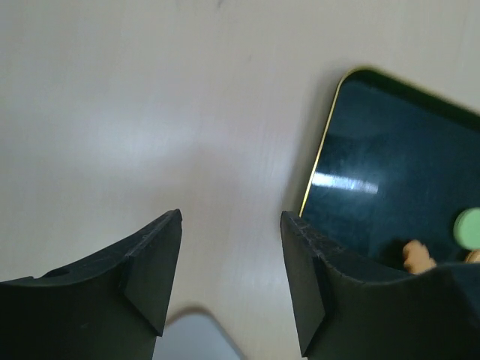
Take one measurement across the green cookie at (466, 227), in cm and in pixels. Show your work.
Actual span ≈ 4.1 cm
Edge pixels: (466, 210), (466, 248)
Span in the image = 248 − 210 = 38 px
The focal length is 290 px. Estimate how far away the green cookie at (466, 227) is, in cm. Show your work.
Depth = focal length × actual span ÷ span in the image = 290 × 4.1 ÷ 38 = 31.3 cm
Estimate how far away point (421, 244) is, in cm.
30.3
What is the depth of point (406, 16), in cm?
29.0
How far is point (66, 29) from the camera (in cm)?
23.5
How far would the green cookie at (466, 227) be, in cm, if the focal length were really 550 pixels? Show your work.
Depth = focal length × actual span ÷ span in the image = 550 × 4.1 ÷ 38 = 59.3 cm
